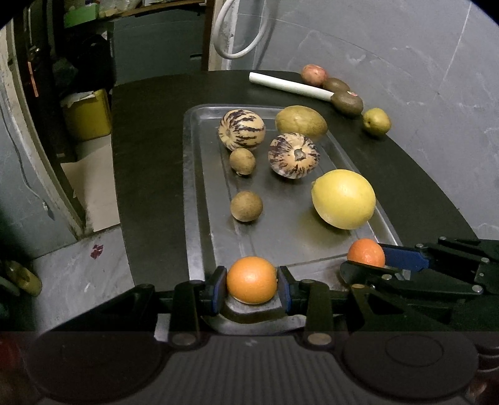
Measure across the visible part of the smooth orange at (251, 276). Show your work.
Actual size ≈ 3.2 cm
Edges: (251, 256), (251, 305)
Apparent size = 305 − 256 = 49 px
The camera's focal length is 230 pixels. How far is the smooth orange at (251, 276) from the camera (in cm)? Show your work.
Distance from the camera = focal length × actual size ÷ apparent size = 230 × 3.2 ÷ 49 = 15.0 cm
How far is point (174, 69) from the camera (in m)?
0.910
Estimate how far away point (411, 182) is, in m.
0.313
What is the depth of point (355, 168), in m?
0.270
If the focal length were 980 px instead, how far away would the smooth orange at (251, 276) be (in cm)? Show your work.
Distance from the camera = focal length × actual size ÷ apparent size = 980 × 3.2 ÷ 49 = 64.0 cm
